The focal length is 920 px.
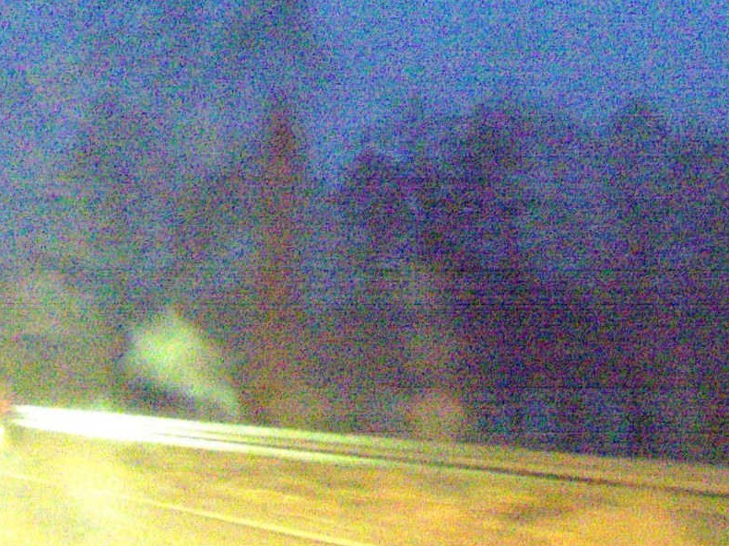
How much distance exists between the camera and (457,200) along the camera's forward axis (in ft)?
155

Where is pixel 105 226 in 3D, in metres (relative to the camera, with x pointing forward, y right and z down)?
(56.10, -14.79, -2.56)

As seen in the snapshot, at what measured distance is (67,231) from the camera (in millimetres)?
52665

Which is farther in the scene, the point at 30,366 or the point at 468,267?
the point at 30,366

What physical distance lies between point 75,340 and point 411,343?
2077 centimetres

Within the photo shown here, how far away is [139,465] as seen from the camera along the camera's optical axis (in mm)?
12557

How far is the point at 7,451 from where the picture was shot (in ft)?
45.7

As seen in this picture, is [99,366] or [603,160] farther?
[99,366]

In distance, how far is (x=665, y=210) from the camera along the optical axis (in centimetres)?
2978

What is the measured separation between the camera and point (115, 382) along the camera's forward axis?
62797 millimetres

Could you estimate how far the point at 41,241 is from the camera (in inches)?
2337

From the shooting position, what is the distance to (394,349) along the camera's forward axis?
6220 cm

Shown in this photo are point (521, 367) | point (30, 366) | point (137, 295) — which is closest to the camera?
point (521, 367)

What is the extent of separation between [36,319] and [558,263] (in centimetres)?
3287

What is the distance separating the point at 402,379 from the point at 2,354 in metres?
26.9

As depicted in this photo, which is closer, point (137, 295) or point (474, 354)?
point (474, 354)

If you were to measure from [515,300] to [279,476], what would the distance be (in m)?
38.7

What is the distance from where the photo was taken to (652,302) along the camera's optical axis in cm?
3171

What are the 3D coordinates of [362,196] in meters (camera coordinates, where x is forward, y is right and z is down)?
(14.76, 0.01, -1.17)

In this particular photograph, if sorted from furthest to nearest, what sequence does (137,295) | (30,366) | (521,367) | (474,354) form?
1. (30,366)
2. (137,295)
3. (474,354)
4. (521,367)

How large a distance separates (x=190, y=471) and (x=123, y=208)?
46.3m

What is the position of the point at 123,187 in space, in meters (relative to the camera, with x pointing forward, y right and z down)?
(55.30, -13.55, -4.65)

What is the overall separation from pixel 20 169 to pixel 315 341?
20.3m
